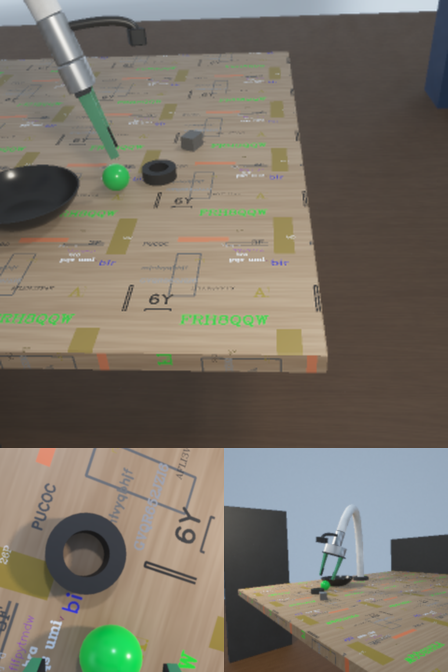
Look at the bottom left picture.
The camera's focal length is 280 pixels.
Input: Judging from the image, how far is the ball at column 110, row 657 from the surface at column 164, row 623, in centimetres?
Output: Around 6.8 cm.
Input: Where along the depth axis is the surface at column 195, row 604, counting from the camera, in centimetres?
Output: About 22.9 cm.
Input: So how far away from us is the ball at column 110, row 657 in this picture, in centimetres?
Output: 16.9 cm, roughly.
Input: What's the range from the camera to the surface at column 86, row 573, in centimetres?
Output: Maybe 20.8 cm.
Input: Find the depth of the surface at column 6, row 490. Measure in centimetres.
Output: Around 19.4 cm.
